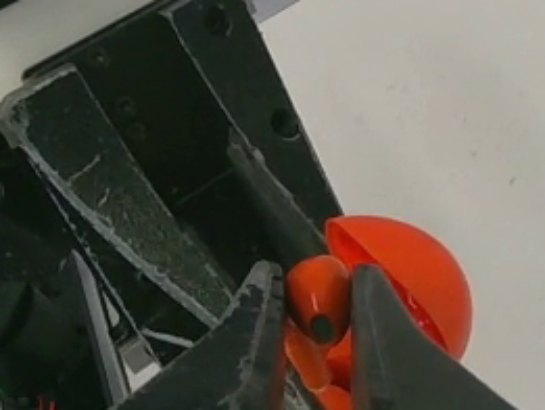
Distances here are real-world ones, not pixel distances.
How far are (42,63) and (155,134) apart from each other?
0.117 ft

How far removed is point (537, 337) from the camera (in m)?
0.430

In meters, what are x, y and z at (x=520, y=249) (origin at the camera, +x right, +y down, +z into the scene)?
(0.146, 0.026, 0.468)

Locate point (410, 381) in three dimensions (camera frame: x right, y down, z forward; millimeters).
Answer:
(16, 20, 91)

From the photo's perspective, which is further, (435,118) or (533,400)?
(435,118)

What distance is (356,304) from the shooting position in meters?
0.127

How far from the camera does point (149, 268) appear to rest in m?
0.202

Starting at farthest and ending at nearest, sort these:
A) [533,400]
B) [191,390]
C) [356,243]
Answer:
[533,400] → [356,243] → [191,390]

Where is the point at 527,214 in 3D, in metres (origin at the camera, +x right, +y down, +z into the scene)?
(0.154, 0.006, 0.482)

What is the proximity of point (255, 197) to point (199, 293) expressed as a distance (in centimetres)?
3.7

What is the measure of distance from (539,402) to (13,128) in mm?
311

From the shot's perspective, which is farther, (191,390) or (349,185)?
(349,185)

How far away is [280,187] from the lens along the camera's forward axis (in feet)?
0.691

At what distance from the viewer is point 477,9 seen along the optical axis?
0.613m

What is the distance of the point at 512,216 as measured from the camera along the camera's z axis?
0.485 metres

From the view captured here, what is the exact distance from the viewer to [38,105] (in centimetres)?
20.3

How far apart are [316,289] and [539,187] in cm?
38.5

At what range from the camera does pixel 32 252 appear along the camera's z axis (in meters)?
0.348

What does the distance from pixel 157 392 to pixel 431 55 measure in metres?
0.544

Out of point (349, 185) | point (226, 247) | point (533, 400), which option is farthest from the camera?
point (349, 185)

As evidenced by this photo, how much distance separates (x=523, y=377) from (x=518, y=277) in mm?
63

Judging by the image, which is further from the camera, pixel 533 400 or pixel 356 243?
pixel 533 400

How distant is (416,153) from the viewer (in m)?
0.546
